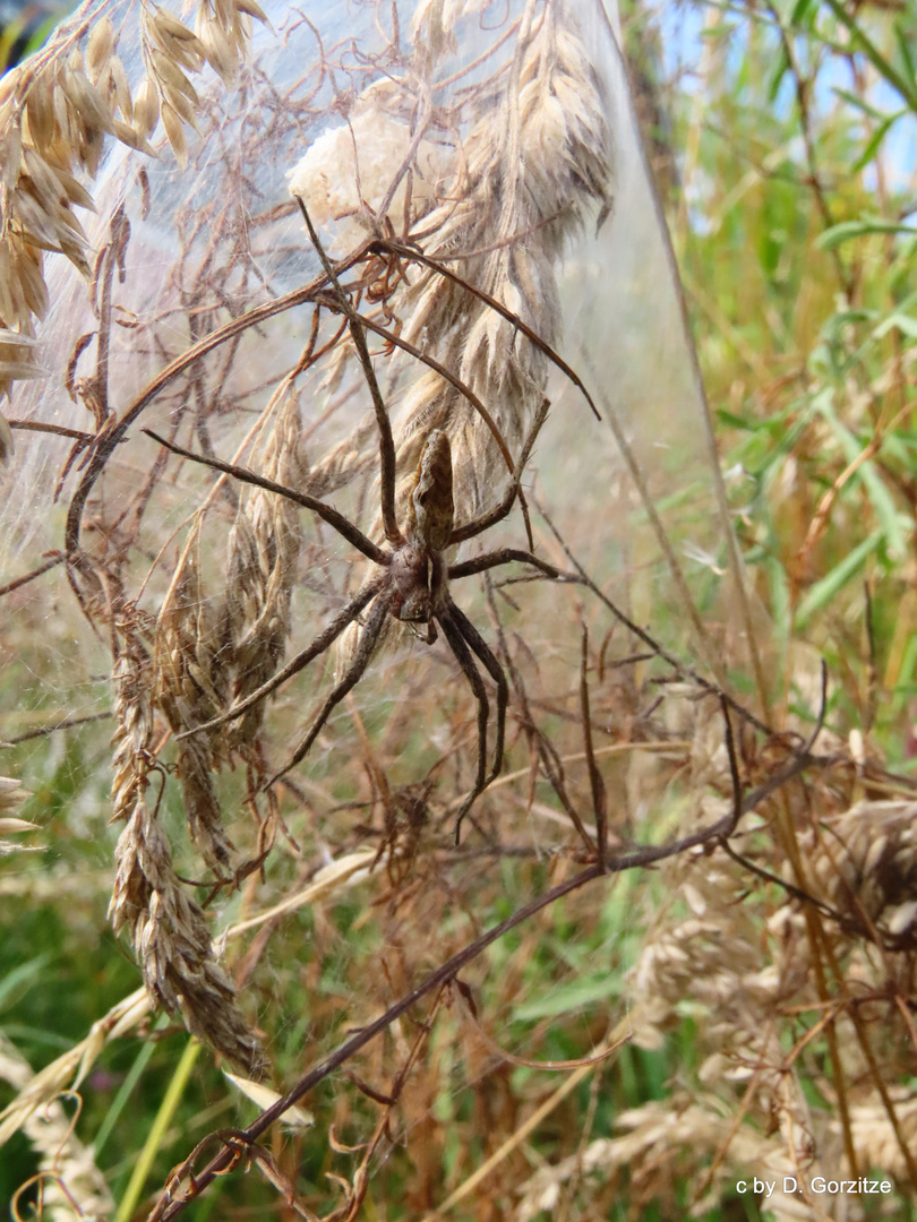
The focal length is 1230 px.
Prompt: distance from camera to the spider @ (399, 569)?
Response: ~0.08 m

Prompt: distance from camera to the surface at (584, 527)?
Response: ~0.12 m

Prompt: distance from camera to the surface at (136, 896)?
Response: ~0.08 m

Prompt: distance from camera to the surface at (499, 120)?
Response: ~0.09 m

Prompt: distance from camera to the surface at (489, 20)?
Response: ~0.10 m

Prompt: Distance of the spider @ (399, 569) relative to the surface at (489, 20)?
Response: ~0.05 m

